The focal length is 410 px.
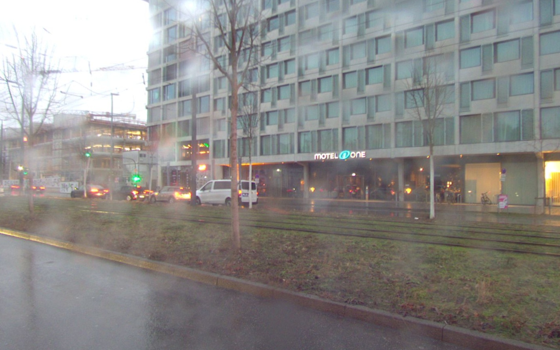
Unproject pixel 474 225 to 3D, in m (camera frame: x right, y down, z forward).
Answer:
(6.28, 1.59, 13.41)

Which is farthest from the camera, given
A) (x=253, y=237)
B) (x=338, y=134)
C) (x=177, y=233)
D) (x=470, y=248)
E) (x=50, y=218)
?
(x=338, y=134)

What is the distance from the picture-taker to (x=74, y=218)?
1562 centimetres

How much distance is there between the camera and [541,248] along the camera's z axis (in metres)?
8.19

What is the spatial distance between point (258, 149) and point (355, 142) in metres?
13.3

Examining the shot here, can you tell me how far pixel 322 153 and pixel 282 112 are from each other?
7.52 meters

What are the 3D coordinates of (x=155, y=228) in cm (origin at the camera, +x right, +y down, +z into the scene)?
(-370, 155, 1194)

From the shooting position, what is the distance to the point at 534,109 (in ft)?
105

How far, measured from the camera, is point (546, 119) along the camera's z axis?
2639cm

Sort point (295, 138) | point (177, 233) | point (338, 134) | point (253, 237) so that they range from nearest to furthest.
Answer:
point (253, 237), point (177, 233), point (338, 134), point (295, 138)

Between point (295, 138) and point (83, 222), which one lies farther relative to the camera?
point (295, 138)

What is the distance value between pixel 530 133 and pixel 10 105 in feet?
112

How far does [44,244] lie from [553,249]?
35.5ft

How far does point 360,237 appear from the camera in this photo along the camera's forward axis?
9920 millimetres

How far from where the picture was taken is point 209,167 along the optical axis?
193ft

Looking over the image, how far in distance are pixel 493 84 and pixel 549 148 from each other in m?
6.59

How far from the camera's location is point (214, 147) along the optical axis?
55497 millimetres

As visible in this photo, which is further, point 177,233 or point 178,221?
point 178,221

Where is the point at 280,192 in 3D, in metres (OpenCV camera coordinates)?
(0.09, 2.11, 50.32)

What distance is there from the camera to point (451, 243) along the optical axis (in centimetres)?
884

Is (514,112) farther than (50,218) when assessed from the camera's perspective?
Yes

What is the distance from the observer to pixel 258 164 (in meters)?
50.5

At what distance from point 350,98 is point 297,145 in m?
8.12
